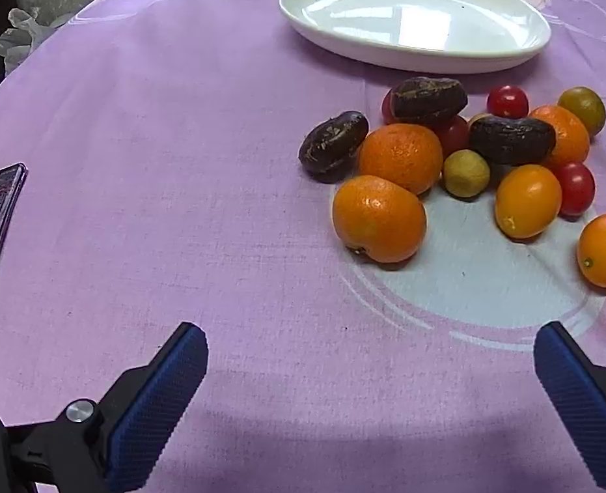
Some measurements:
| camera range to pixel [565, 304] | 16.0 cm |
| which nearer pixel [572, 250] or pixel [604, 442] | pixel [604, 442] |
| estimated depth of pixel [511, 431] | 13.3 cm |
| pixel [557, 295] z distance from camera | 16.4 cm |
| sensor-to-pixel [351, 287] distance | 18.1 cm |
